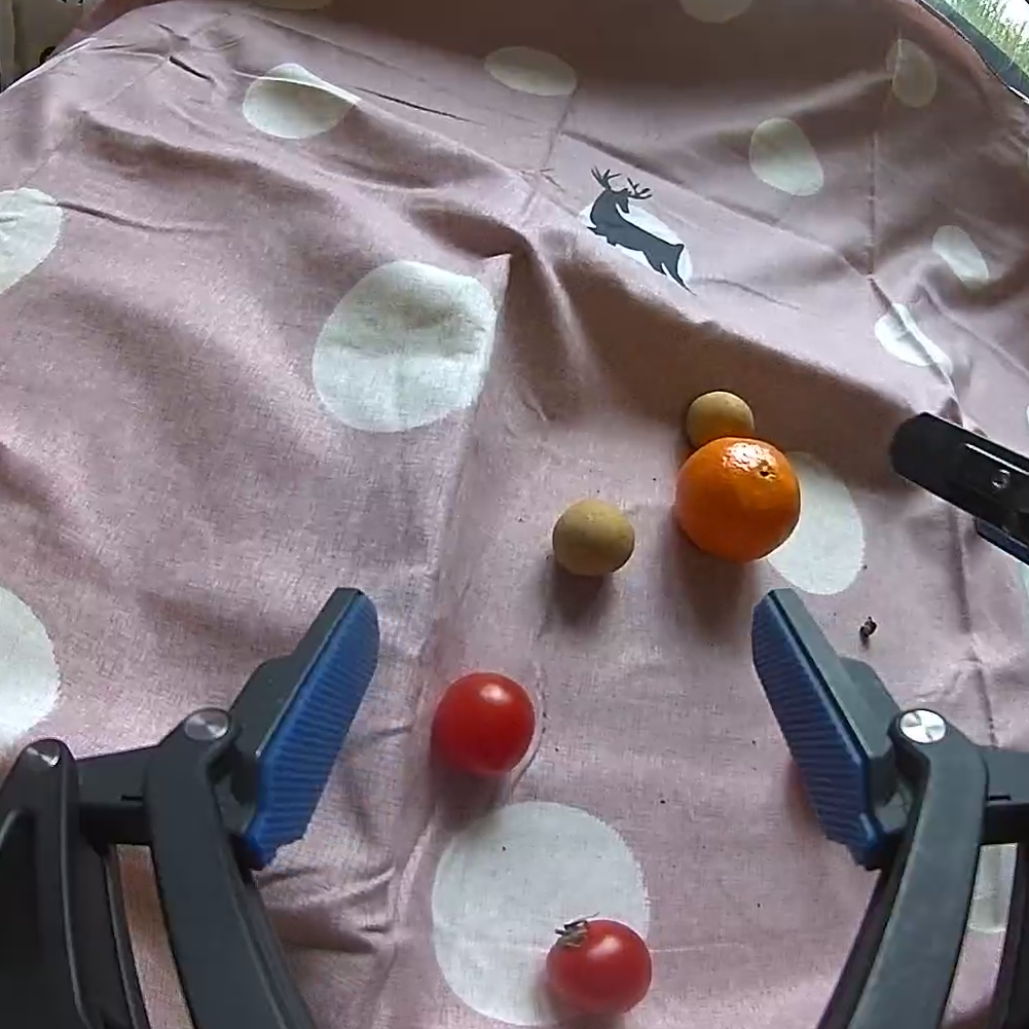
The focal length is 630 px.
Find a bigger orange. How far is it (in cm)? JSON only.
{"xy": [738, 485], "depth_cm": 20.7}
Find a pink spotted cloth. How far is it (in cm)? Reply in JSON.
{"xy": [282, 295], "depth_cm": 21.1}
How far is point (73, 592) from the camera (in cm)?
13.4
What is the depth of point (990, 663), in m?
0.226
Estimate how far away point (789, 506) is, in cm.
21.1
